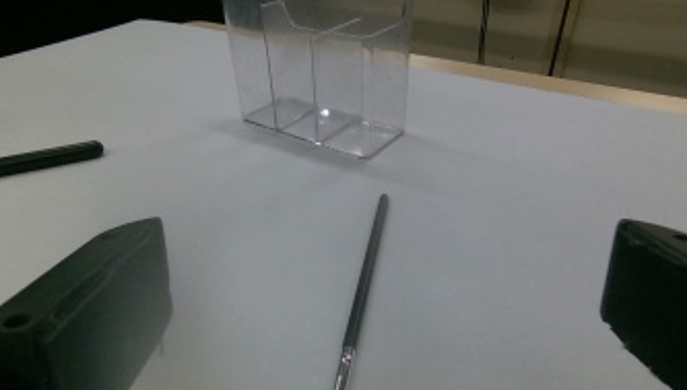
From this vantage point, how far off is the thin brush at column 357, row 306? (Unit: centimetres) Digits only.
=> 20.1
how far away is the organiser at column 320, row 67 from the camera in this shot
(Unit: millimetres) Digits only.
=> 293
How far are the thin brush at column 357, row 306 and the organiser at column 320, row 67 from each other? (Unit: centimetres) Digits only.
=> 16.3
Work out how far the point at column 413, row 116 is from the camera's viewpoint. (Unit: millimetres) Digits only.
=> 372
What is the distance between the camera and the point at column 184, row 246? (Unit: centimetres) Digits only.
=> 24.4
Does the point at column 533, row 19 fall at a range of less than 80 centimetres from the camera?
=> no
